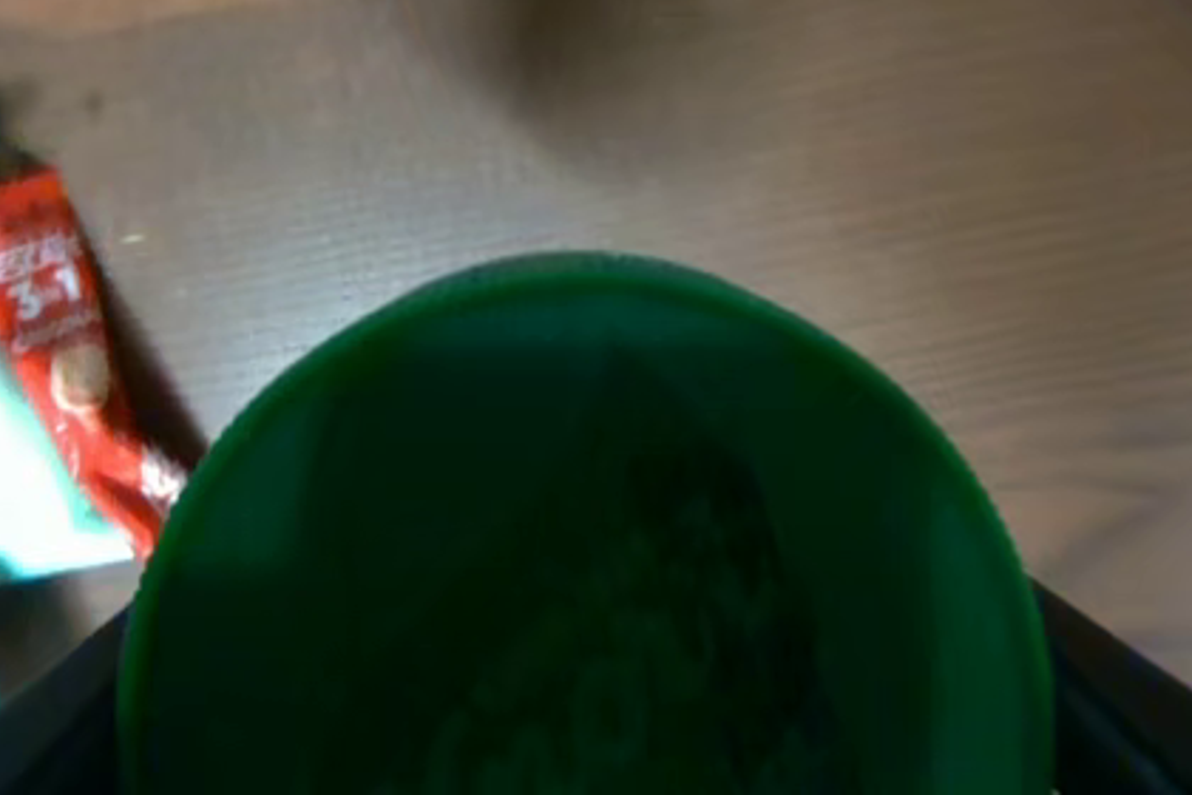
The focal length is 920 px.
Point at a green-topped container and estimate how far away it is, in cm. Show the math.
Position in the image: (583, 552)
Endpoints: (171, 525), (1000, 525)
Size in pixels = 1000 - 171 = 829 px
Physical size ≈ 6.0 cm
Depth = focal length · physical size / size in pixels = 920 · 6.0 / 829 = 6.7 cm
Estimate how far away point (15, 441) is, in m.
0.221
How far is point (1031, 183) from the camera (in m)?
0.248
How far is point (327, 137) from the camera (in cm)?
23.6
